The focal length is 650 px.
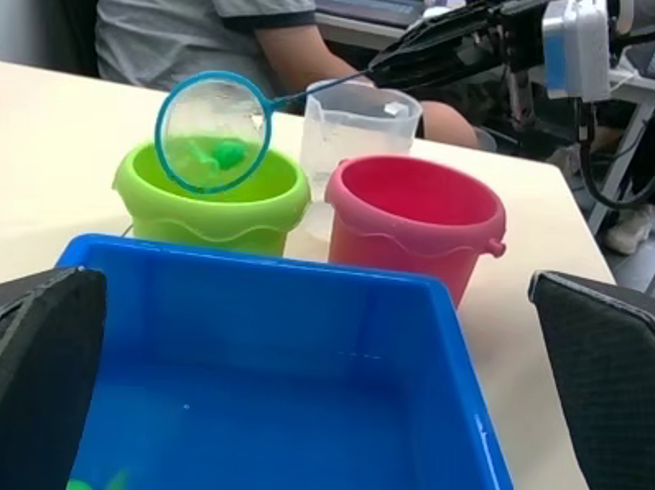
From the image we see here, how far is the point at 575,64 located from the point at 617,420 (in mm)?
291

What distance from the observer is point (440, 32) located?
38.9cm

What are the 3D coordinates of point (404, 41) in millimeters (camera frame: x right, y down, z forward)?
(47, -128, 412)

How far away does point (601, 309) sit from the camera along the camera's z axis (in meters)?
0.084

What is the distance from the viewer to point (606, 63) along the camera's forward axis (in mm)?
331

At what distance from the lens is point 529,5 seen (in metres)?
0.355

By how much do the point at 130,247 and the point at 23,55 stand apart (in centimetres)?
76.7

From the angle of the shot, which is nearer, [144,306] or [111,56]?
[144,306]

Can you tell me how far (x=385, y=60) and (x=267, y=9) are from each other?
588mm

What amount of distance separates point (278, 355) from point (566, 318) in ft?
0.862

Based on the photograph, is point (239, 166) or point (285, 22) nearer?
point (239, 166)

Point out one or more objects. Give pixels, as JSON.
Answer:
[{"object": "clear cup", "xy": [356, 134]}]

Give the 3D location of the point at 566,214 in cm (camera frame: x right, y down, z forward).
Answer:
(22.0, -2.8, 60.8)

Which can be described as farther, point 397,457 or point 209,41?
point 209,41

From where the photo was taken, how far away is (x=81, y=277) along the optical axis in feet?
0.285

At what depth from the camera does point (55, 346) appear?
74 millimetres

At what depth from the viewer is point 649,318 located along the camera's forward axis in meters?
0.077

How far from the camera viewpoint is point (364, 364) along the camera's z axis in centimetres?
34.5
